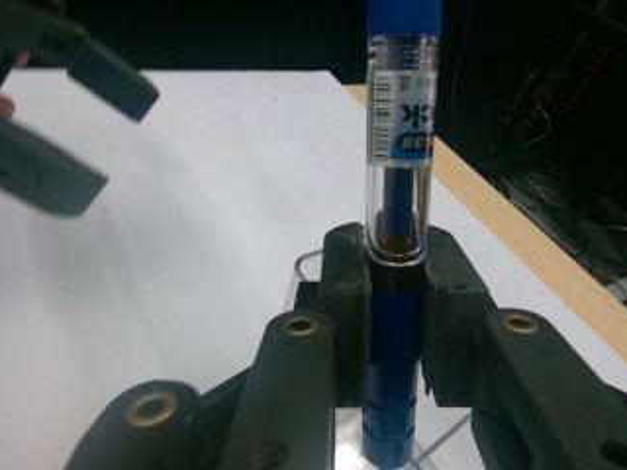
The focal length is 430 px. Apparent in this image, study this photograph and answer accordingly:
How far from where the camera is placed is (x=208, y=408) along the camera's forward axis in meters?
0.062

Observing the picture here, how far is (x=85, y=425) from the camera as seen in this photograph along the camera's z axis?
20.9cm

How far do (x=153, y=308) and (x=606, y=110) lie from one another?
1.662 meters

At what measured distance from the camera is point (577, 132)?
1.501 metres

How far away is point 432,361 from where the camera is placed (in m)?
0.081

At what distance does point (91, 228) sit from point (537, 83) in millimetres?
1641

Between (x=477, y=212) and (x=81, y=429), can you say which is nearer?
(x=81, y=429)

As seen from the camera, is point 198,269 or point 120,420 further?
point 198,269

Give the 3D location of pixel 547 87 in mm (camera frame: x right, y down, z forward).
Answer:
(877, -555, 1521)

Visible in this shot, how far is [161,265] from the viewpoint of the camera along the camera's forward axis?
28.4 centimetres

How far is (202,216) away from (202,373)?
125 mm

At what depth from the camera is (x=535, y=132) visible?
1.642m

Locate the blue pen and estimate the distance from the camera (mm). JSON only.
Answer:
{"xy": [402, 196], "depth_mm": 80}

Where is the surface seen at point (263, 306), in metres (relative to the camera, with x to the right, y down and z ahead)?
(-0.031, 0.046, 0.278)

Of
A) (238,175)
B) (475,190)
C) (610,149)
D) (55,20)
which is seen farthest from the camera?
(610,149)

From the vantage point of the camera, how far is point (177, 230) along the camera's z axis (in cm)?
30.7

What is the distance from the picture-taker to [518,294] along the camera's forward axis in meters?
0.338
